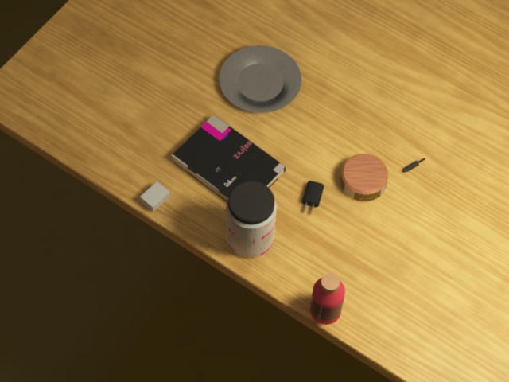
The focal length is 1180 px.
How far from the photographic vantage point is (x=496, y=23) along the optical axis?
2.335 m

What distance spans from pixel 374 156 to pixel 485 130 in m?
0.234

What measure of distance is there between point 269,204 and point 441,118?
0.445 metres

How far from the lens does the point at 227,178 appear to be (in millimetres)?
2122

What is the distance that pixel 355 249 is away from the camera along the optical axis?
6.814 feet

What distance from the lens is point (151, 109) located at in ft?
7.272

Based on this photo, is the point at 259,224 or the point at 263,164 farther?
the point at 263,164

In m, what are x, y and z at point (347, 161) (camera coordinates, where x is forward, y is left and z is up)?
(2.126, -0.167, 0.052)

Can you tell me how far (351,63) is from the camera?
7.478 ft

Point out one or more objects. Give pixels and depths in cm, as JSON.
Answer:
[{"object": "block", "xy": [154, 196], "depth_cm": 210.1}, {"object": "jar", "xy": [250, 219], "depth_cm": 195.0}]

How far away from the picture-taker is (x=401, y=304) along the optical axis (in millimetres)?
2026

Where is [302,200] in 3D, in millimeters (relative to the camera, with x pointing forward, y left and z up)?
(2109, -86, -16)

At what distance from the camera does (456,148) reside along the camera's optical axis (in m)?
2.187

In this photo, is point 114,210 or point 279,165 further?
point 114,210

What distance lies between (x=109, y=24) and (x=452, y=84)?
679 millimetres

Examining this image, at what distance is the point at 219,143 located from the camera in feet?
7.084

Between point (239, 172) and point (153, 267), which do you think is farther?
point (153, 267)

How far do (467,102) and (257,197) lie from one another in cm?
51.4
